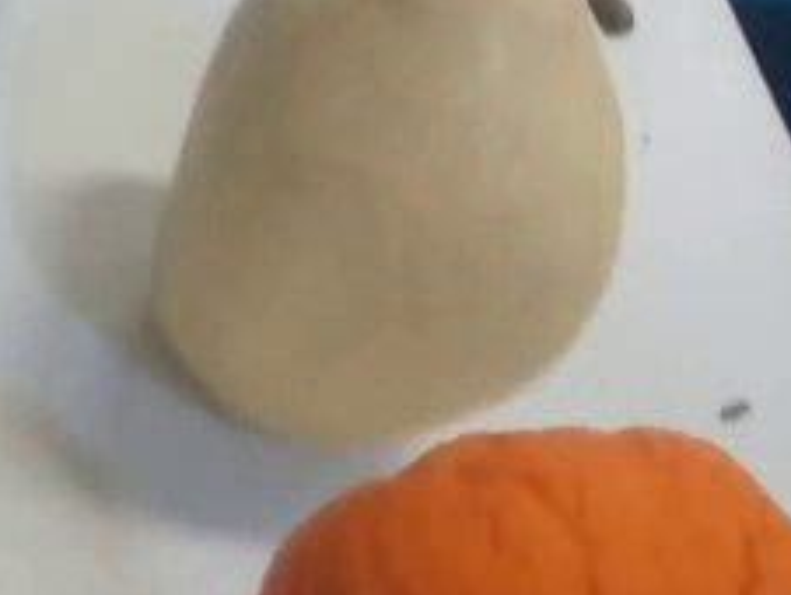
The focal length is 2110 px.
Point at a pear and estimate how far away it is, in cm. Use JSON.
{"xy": [397, 201], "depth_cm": 29.3}
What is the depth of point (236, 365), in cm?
32.1
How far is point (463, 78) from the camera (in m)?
0.289
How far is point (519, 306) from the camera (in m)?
0.305
